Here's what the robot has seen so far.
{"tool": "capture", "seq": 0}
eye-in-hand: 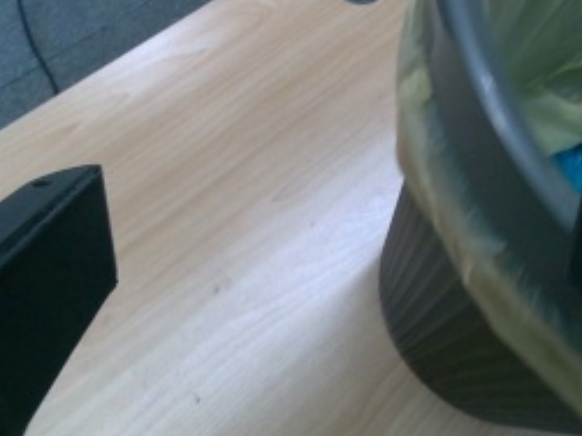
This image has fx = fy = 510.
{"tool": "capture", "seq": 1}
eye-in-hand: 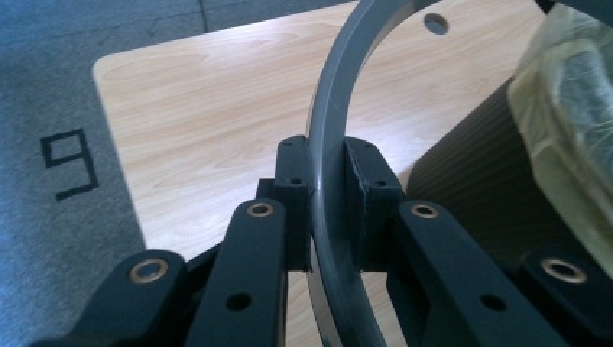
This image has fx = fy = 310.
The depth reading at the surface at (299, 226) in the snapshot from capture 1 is 8.5 centimeters.
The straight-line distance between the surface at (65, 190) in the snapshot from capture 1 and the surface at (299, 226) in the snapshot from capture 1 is 112.1 centimeters.
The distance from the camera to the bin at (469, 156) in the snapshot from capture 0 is 13.6 centimeters.
